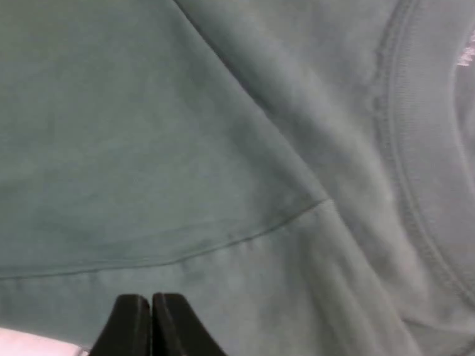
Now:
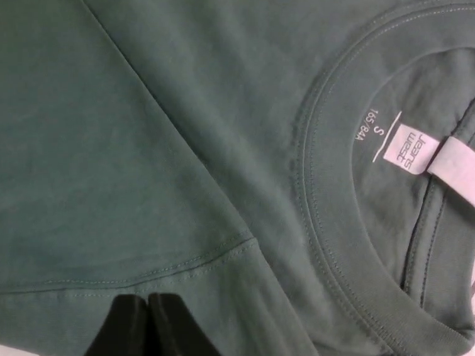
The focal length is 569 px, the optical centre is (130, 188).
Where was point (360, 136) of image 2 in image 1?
[464, 61]
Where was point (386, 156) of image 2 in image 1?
out of view
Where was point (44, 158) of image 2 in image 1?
[67, 113]
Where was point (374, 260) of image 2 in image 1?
out of view
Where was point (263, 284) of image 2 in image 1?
[342, 255]
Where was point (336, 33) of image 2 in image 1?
out of view
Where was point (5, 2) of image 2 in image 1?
out of view
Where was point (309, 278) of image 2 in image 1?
[400, 245]
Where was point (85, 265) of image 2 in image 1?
[122, 239]
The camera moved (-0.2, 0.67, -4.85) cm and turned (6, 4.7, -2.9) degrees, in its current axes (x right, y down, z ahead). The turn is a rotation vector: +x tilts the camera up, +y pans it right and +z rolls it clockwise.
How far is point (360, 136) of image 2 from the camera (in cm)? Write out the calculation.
Match in image 1: (464, 61)
Lens distortion: small
With the camera's turn undone = (464, 61) rotated by (-6, -4.7, 2.9) degrees = (404, 141)
Parallax in x = 404 - 360 = 44 px
Pixels from centre = 404 - 130 = 274 px
Depth = (focal length × move right - pixels from centre × move ahead) / parallax = (569 × (-0.2) - 274 × (-4.85)) / 44 = (-113.8 - (-1328.9)) / 44 = 1215.1 / 44 = 27.6 cm
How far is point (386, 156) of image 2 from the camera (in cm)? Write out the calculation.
Match in image 1: out of view, so can't triangulate
Depth ≈ 28.6 cm
